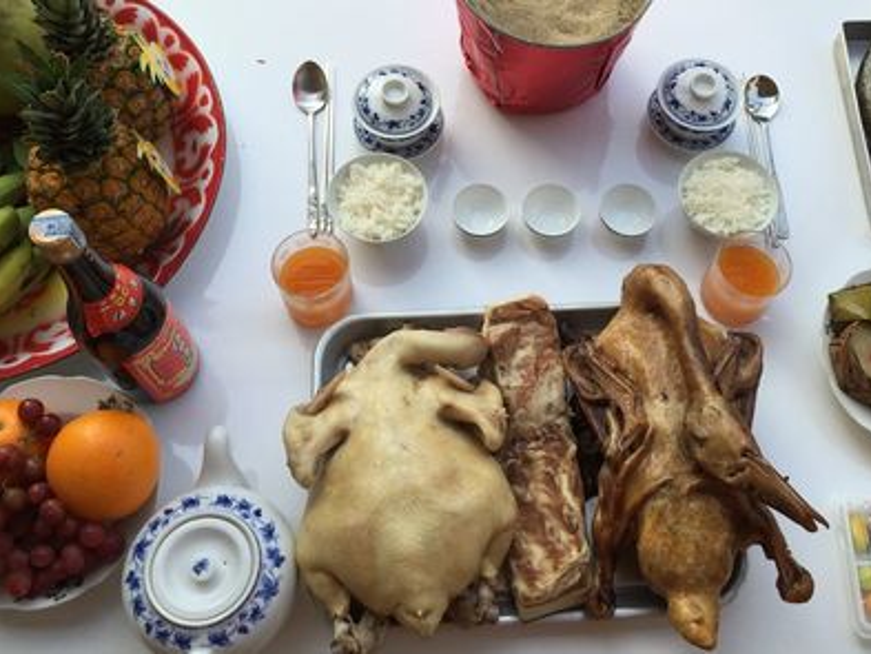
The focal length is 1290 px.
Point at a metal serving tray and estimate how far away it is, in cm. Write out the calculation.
Location: (570, 322)
Endpoints: (375, 313), (725, 601)
Apparent size = √((725 - 375)² + (601 - 313)²) = 453 px
Real size ≈ 41.7 cm
Depth = focal length × real size / apparent size = 1290 × 41.7 / 453 = 118.7 cm
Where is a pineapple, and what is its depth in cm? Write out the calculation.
Location: (91, 160)
Endpoints: (29, 54), (145, 247)
Apparent size = √((145 - 29)² + (247 - 54)²) = 225 px
Real size ≈ 19.9 cm
Depth = focal length × real size / apparent size = 1290 × 19.9 / 225 = 114.1 cm
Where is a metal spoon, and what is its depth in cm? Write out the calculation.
Location: (311, 107)
Endpoints: (309, 60), (315, 233)
Apparent size = √((315 - 309)² + (233 - 60)²) = 173 px
Real size ≈ 18.1 cm
Depth = focal length × real size / apparent size = 1290 × 18.1 / 173 = 135.0 cm
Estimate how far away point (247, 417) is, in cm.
122.0
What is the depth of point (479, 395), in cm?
110.9
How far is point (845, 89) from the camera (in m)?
1.380
